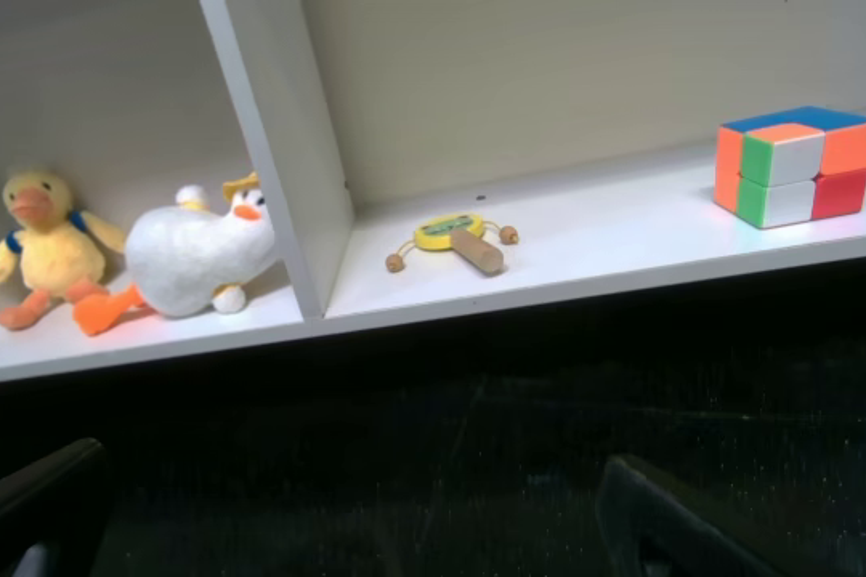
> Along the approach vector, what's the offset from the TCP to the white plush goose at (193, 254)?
23.7 cm
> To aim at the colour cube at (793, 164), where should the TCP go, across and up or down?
Right 22.6 cm, then up 0.3 cm
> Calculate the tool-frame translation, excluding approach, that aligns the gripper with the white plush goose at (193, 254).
Left 11.4 cm, then down 6.5 cm
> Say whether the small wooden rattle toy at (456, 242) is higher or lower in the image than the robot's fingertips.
Higher
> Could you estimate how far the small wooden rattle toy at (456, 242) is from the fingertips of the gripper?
27.0 cm
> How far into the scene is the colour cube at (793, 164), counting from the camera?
27.8 cm
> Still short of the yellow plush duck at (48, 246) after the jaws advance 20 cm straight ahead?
Yes
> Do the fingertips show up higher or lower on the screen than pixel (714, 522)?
Higher
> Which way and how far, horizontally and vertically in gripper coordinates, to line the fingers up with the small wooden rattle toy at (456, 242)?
Right 5.9 cm, then down 6.4 cm
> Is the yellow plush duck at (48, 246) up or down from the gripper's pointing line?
Down
